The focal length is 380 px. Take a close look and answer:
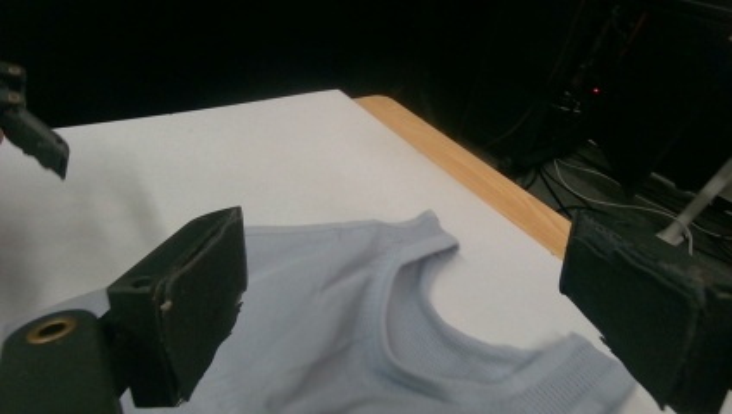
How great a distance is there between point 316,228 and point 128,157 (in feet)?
0.786

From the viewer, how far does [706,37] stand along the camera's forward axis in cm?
132.2

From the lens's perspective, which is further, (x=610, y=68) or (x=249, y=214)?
(x=610, y=68)

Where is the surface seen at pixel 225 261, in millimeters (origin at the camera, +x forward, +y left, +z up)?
(81, 30, -12)

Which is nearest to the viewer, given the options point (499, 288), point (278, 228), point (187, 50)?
point (278, 228)

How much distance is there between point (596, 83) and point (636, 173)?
0.535 m

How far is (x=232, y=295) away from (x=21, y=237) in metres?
0.318

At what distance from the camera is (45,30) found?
581 mm

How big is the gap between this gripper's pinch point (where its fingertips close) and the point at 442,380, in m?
0.164

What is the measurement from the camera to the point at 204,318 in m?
0.073

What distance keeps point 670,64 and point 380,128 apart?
156.4cm

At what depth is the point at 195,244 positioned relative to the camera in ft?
0.241

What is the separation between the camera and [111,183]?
354mm

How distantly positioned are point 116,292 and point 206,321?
0.062 ft

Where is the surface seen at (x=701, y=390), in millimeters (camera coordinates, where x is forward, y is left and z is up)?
(62, -55, -30)

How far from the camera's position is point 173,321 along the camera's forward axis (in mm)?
63

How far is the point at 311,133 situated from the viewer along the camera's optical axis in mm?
483

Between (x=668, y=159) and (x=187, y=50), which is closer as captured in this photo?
(x=187, y=50)

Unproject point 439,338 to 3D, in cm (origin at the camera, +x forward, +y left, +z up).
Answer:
(26.4, -5.2, -9.4)

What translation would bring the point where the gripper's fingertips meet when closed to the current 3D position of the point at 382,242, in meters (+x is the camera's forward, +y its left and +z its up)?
(0.185, -0.005, -0.022)

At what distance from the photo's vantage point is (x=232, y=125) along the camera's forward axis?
471 millimetres

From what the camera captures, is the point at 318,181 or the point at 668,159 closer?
the point at 318,181

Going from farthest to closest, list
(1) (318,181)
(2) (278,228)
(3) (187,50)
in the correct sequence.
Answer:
(3) (187,50), (1) (318,181), (2) (278,228)

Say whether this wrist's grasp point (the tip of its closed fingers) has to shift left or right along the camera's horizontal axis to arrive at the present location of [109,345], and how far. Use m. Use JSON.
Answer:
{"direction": "left", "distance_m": 0.051}

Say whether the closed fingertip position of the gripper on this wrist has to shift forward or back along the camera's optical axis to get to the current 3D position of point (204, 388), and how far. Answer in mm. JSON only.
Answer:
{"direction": "forward", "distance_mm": 83}

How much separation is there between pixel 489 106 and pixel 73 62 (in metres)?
1.384

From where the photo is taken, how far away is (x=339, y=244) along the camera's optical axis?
27.9 centimetres
